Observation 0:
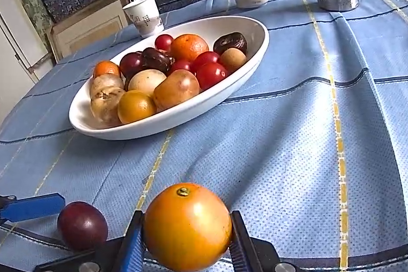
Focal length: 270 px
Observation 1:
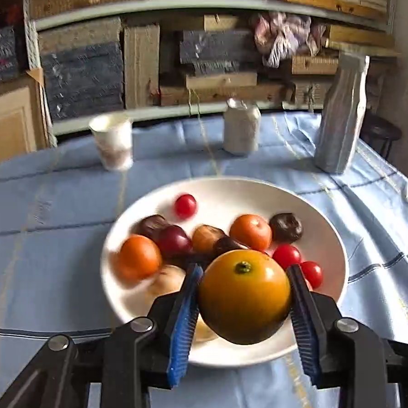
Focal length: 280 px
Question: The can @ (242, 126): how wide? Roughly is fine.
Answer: 63 millimeters.

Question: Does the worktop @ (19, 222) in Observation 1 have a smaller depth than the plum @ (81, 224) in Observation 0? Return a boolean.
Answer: False

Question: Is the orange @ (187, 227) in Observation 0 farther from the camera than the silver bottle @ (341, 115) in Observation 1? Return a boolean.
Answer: False

